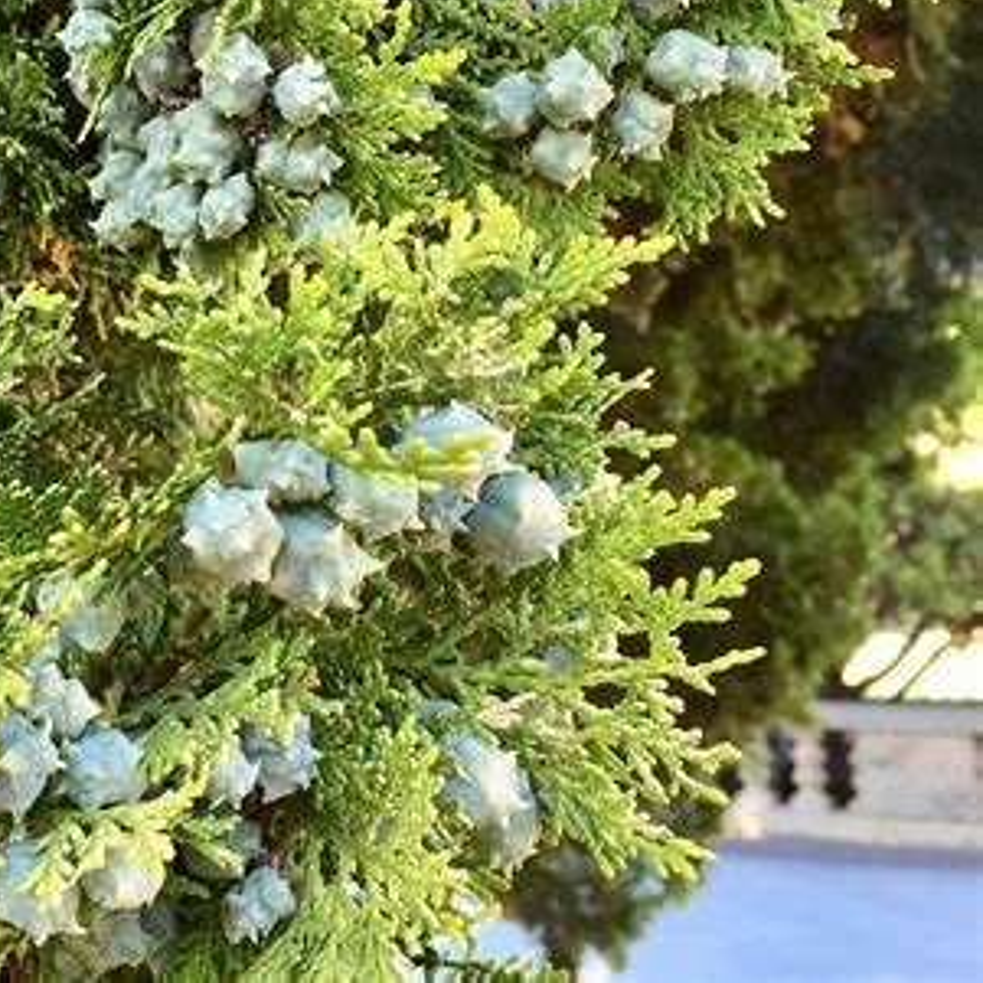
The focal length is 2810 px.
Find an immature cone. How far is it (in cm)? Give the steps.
Position in the image: (491, 795)
Edges: (458, 729), (524, 860)
Apparent size = √((524 - 458)² + (860 - 729)²) = 147 px
True size ≈ 2.0 cm
Distance from the camera = focal length × true size / apparent size = 2810 × 2.0 / 147 = 38.2 cm
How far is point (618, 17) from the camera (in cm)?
44.6
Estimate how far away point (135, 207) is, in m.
0.43
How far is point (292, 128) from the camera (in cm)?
40.7
